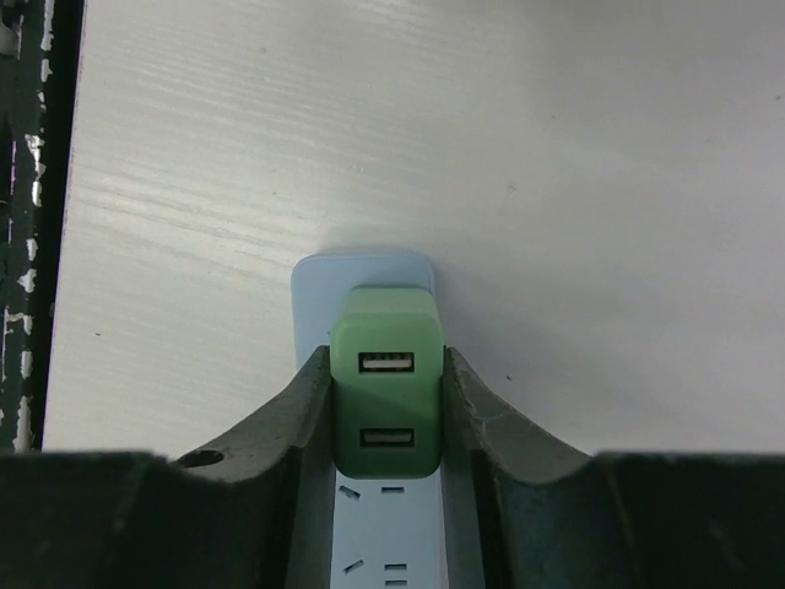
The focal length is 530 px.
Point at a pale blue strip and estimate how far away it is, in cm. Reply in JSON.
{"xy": [362, 276], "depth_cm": 16.1}
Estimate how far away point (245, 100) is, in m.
0.176
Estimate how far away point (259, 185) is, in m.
0.183
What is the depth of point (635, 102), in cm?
17.5
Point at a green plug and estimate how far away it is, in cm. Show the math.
Pixel: (385, 394)
Opposite edges: (334, 382), (440, 382)
Span in pixels = 440 - 334 = 106 px
True span ~ 2.4 cm
Distance = focal length * true span / span in pixels = 530 * 2.4 / 106 = 12.0 cm
